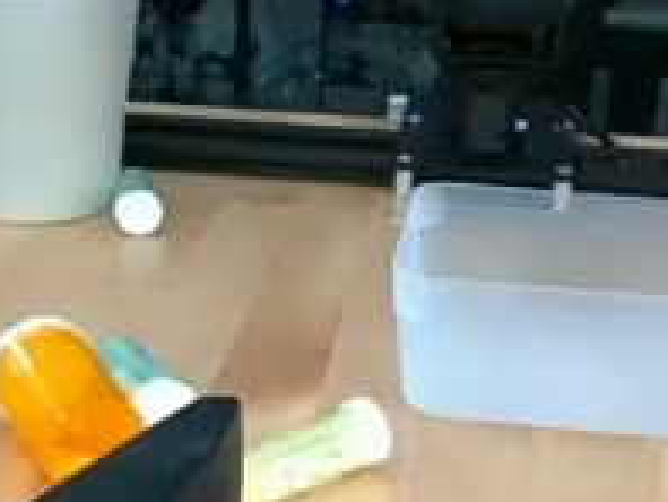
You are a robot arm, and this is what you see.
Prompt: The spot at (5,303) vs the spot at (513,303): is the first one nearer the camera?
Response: No

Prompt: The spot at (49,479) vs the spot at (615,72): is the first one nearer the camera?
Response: Yes

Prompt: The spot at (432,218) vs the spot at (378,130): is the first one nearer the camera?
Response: Yes

